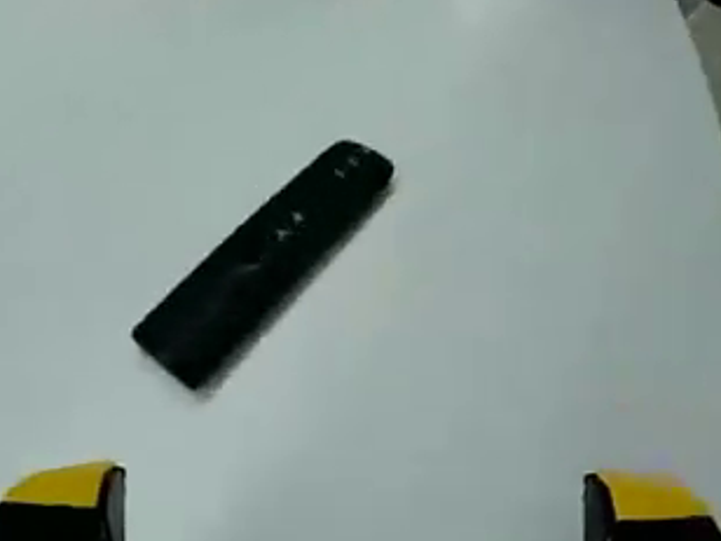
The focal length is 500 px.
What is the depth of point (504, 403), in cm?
19.4
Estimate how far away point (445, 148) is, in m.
0.29
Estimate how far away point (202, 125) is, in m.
0.28
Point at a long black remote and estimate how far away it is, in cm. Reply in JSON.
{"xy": [249, 275], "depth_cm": 20.6}
